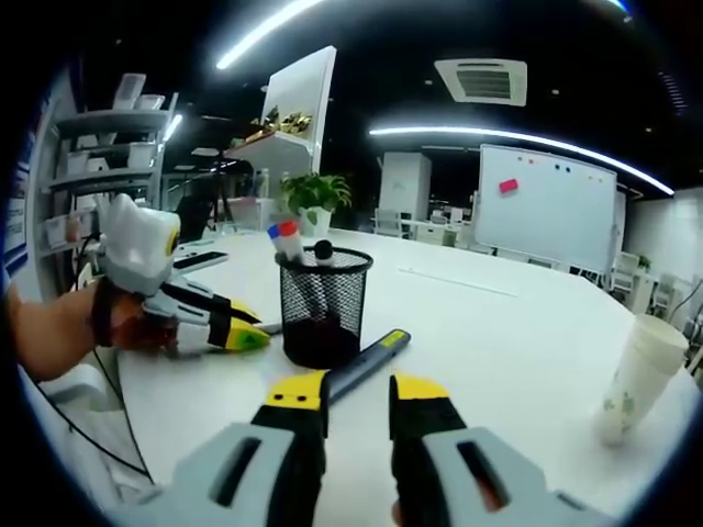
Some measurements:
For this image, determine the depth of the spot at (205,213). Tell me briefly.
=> It's roughly 0.765 m from the lens.
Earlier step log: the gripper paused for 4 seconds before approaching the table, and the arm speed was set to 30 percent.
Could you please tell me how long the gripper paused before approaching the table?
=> The gripper paused for 4 seconds before approaching the table.
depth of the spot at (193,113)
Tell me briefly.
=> It's roughly 2.683 m from the lens.
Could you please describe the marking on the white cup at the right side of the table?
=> The cup has a pale green printed design on its side.
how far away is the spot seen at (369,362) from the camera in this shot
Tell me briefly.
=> Around 0.191 m.
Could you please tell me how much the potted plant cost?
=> I'm sorry, but the plant's price can't be told from this photo.
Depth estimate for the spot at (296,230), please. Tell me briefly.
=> Estimated at 0.164 m.
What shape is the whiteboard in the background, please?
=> It is rectangular.
